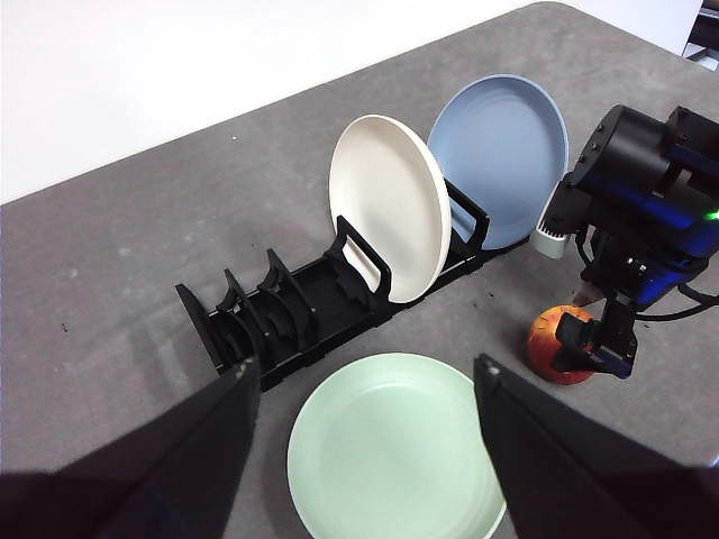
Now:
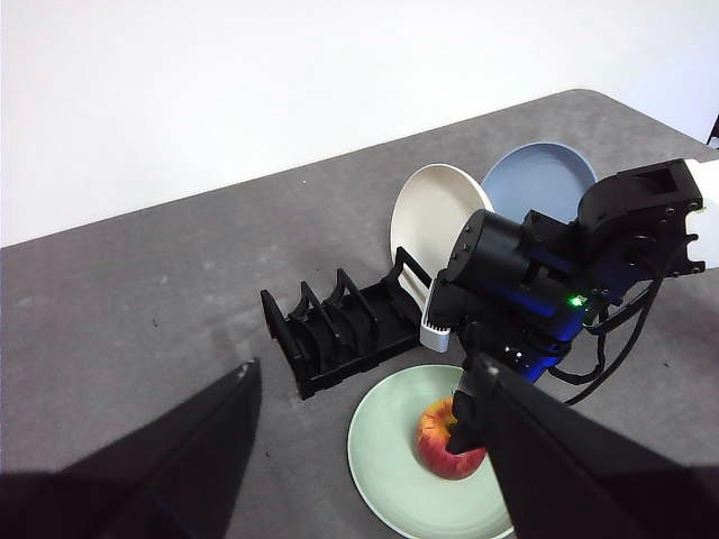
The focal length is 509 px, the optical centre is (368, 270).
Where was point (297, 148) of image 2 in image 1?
[222, 99]
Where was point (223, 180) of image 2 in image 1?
[138, 144]
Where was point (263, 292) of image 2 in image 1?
[179, 287]
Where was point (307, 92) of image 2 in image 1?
[223, 30]
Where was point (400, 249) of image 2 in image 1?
[340, 218]
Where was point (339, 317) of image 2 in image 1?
[276, 304]
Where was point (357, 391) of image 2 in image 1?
[301, 391]
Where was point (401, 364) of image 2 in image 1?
[350, 354]
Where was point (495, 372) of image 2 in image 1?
on the gripper
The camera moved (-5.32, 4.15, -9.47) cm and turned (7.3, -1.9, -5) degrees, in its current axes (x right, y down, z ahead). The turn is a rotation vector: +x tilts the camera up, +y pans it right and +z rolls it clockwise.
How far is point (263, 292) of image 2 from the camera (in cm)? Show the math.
Same point in image 1: (179, 287)
Lens distortion: small
Corrected for the turn = (179, 287) rotated by (-7.3, 1.9, 5) degrees = (193, 336)
Disparity in x = 193 - 263 = -70 px
Pixels from centre = 193 - 368 = -175 px
Depth = (focal length * move right - pixels from centre * move ahead) / disparity = (509 * (-5.32) - (-175) * (-9.47)) / (-70) = (-2707.88 - 1657.25) / (-70) = -4365.13 / (-70) = 62.4 cm
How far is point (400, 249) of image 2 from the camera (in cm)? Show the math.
Same point in image 1: (340, 218)
Lens distortion: small
Corrected for the turn = (340, 218) rotated by (-7.3, 1.9, 5) degrees = (359, 281)
Disparity in x = 359 - 400 = -41 px
Pixels from centre = 359 - 368 = -9 px
Depth = (focal length * move right - pixels from centre * move ahead) / disparity = (509 * (-5.32) - (-9) * (-9.47)) / (-41) = (-2707.88 - 85.23) / (-41) = -2793.11 / (-41) = 68.1 cm
